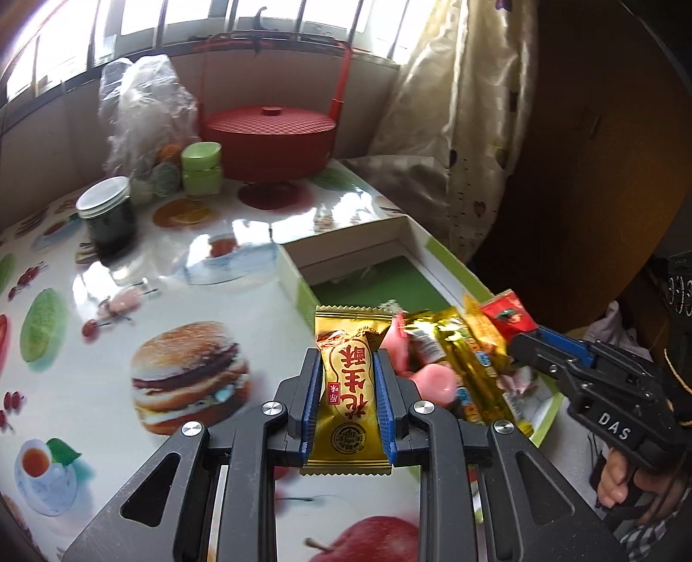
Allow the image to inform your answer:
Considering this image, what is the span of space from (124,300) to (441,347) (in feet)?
0.89

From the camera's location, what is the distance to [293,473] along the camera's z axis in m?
0.13

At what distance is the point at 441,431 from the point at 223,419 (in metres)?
0.14

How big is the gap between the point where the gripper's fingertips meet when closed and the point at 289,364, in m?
0.07

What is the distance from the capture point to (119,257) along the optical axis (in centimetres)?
20.4

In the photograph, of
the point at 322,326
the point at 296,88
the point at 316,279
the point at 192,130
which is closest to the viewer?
the point at 322,326

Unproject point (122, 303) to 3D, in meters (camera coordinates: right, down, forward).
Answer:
(-0.196, 0.012, 0.175)

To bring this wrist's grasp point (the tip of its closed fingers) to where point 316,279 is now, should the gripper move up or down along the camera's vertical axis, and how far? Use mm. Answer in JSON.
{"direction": "up", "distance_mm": 44}

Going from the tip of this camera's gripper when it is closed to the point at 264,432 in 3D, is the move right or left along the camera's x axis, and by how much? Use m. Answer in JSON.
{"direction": "left", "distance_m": 0.023}

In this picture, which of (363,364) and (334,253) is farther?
(334,253)

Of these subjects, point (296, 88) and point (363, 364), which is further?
point (296, 88)

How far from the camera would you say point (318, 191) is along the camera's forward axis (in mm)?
347

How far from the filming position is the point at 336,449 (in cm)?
9.2

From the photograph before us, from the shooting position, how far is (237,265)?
0.23 meters

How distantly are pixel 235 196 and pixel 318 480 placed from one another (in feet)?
1.04

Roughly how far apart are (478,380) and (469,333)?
1.62 inches

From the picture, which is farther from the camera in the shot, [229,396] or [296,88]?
[296,88]

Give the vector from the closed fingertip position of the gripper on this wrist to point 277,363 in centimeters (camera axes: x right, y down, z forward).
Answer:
(-4.7, 1.7, 4.8)

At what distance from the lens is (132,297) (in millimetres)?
182

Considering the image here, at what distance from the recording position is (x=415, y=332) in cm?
19.5

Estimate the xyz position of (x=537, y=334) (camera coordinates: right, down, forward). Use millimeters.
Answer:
(137, 32, 150)

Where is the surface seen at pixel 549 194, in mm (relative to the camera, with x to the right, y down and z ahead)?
(639, -299, 604)

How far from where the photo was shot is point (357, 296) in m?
0.23

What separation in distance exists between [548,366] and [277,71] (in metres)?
0.61

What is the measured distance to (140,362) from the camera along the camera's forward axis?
150mm

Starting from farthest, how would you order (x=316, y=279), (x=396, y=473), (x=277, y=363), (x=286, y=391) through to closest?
1. (x=316, y=279)
2. (x=277, y=363)
3. (x=396, y=473)
4. (x=286, y=391)

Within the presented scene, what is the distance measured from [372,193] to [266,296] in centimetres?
24.3
